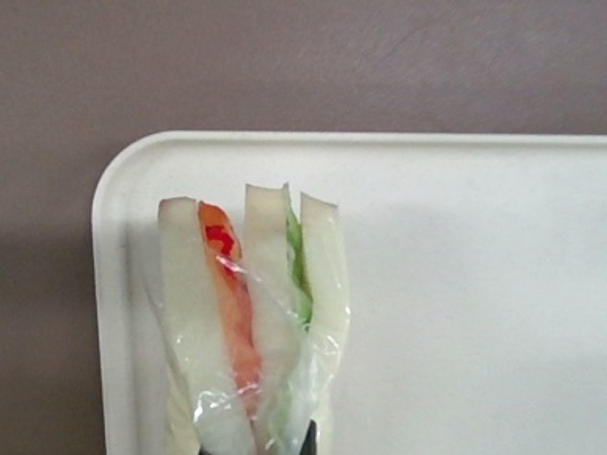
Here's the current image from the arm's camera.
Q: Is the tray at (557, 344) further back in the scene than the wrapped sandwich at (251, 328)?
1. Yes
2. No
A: 1. Yes
